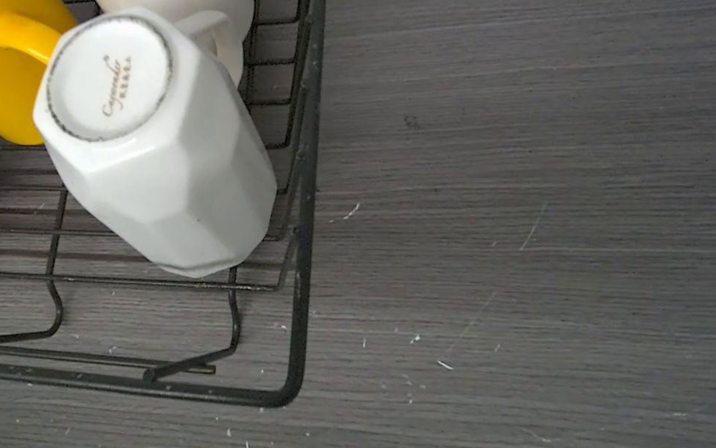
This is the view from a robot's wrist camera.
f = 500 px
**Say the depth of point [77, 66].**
about 16 centimeters

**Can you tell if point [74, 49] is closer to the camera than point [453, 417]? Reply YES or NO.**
YES

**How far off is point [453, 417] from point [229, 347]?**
about 12 centimeters

